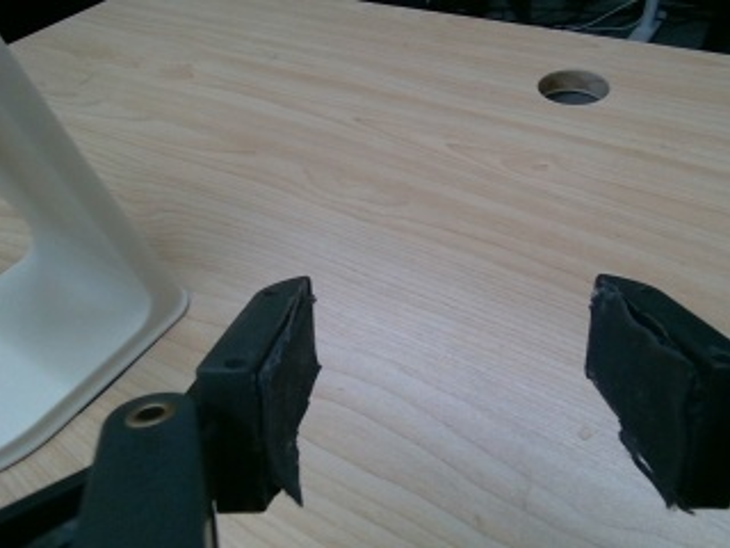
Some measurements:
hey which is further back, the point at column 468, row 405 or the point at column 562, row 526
the point at column 468, row 405
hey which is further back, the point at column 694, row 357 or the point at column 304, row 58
the point at column 304, row 58
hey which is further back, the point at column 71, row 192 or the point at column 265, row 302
the point at column 71, row 192
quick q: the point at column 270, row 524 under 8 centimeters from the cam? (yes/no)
no
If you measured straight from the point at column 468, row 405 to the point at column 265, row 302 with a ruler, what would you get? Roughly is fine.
around 13 centimeters
